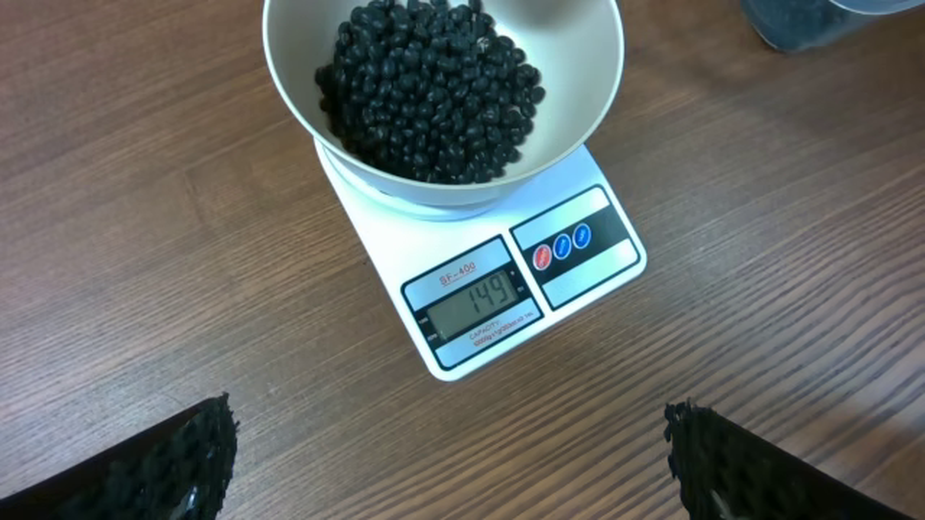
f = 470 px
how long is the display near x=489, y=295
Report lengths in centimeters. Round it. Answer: close to 5 cm
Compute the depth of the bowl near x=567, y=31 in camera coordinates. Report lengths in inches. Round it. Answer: Its depth is about 10 in.
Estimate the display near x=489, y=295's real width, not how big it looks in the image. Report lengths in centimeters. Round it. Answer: 2 cm, roughly.
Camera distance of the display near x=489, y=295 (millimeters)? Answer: About 273 mm.
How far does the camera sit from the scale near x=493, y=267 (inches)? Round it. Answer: 11 in.
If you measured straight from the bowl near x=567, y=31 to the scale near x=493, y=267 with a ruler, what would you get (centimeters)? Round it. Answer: Around 14 cm.
